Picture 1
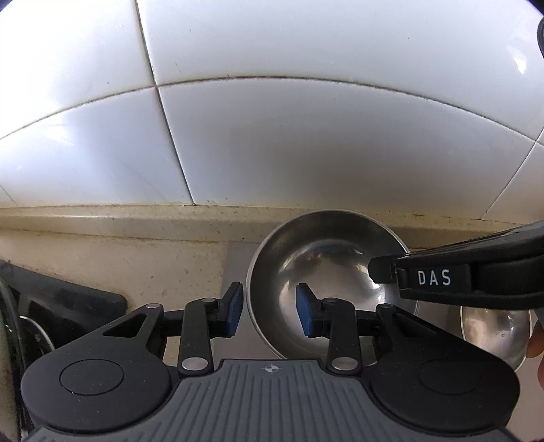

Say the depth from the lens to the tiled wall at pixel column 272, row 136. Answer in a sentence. The picture puts the tiled wall at pixel column 272, row 136 at a depth of 153 millimeters.
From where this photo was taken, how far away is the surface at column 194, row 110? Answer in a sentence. From the lens, the surface at column 194, row 110 is about 140 millimeters away.
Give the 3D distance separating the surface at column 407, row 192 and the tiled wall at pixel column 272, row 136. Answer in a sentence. In the real scene, the surface at column 407, row 192 and the tiled wall at pixel column 272, row 136 are separated by 114 millimeters, point to point.
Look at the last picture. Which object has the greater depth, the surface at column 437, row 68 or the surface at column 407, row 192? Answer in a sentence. Of the surface at column 437, row 68 and the surface at column 407, row 192, the more distant from the viewpoint is the surface at column 407, row 192.
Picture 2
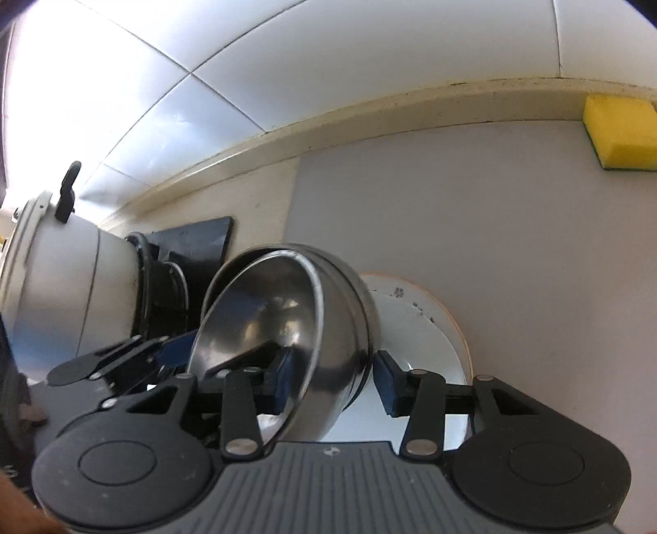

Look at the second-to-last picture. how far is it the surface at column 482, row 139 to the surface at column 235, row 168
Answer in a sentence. The surface at column 482, row 139 and the surface at column 235, row 168 sit about 185 millimeters from each other.
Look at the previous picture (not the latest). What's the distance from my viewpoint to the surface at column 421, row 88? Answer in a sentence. The z-distance from the camera to the surface at column 421, row 88 is 110 millimeters.
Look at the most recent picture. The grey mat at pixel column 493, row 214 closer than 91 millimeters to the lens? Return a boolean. False
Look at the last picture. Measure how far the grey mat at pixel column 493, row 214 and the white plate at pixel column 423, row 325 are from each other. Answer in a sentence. The actual distance between the grey mat at pixel column 493, row 214 and the white plate at pixel column 423, row 325 is close to 104 millimeters.
